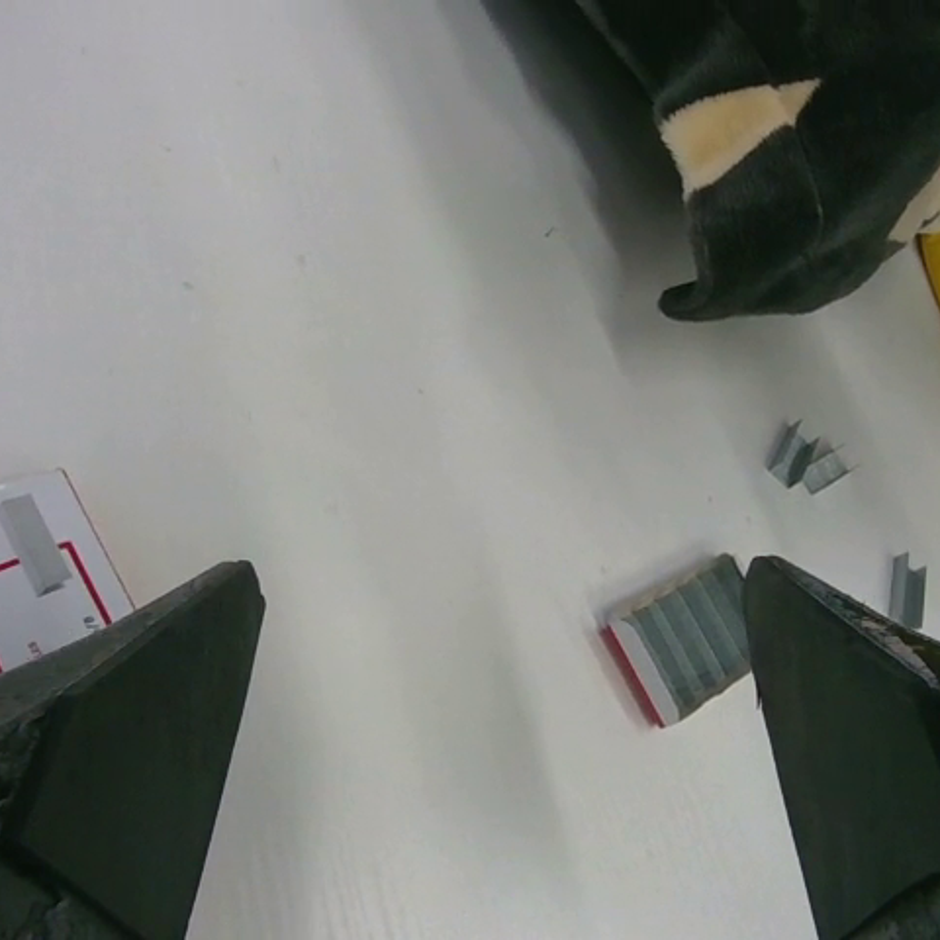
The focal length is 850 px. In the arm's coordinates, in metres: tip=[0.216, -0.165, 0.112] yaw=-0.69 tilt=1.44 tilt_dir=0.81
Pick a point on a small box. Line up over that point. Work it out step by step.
Small box: pixel (0, 547)
Going straight down, the gripper lands at: (317, 723)
Gap right in the picture ≈ -0.085 m
Gap up in the picture ≈ 0.029 m
Picture right, in the arm's axes = (cos(yaw), sin(yaw)) = (cos(-0.69), sin(-0.69)) = (0.771, -0.637)
Picture up, in the arm's axes = (-sin(yaw), cos(yaw)) = (0.637, 0.771)
Move = gap right × picture right + gap up × picture up = -0.085 × (0.771, -0.637) + 0.029 × (0.637, 0.771) = (-0.047, 0.077) m
Target = tip + move = (0.216, -0.165) + (-0.047, 0.077) = (0.169, -0.088) m
Length of the move = √((-0.047)² + 0.077²) = 0.090 m
Lined up to begin with (within 0.02 m)? 0.090 ≥ 0.02, so no
